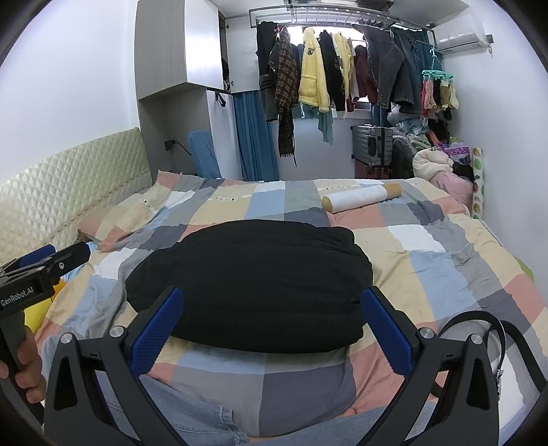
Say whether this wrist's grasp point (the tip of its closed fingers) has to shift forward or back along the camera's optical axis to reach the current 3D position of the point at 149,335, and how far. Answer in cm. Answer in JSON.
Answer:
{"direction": "back", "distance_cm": 6.0}

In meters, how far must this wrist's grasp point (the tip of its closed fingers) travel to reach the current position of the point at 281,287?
0.219

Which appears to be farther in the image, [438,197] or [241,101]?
[241,101]

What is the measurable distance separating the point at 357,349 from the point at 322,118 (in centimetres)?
198.8

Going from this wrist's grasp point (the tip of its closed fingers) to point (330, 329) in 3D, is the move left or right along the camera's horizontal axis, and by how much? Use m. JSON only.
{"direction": "right", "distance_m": 0.090}

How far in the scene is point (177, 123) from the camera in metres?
1.595

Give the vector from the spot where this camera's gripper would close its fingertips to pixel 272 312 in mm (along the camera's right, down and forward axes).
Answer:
(0, 99, 181)

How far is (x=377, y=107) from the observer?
1.946 m

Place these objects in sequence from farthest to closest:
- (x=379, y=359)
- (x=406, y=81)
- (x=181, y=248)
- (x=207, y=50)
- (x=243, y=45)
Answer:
(x=243, y=45)
(x=207, y=50)
(x=406, y=81)
(x=181, y=248)
(x=379, y=359)

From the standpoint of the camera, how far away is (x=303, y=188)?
1.072 meters

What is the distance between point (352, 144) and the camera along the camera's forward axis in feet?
7.685

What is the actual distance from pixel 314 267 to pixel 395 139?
2.047 metres

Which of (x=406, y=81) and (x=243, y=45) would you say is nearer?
(x=406, y=81)

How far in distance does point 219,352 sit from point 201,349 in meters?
0.039

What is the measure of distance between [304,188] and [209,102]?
1187 mm

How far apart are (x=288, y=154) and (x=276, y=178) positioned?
0.905m

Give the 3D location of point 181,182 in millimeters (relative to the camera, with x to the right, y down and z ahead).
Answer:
(-587, -275, 1251)

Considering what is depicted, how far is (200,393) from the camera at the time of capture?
264 mm

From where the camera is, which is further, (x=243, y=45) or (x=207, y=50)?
(x=243, y=45)

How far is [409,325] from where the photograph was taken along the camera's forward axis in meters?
0.069

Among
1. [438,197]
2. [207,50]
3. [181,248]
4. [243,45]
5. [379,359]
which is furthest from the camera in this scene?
[243,45]

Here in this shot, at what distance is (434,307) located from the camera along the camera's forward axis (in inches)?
13.68

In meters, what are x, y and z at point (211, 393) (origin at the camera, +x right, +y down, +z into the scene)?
(-0.104, 0.289, 0.267)

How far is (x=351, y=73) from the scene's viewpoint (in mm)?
1285

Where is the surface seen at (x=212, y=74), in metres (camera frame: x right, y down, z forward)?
(-0.526, -1.335, 1.464)

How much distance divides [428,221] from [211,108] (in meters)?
1.759

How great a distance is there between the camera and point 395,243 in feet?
1.937
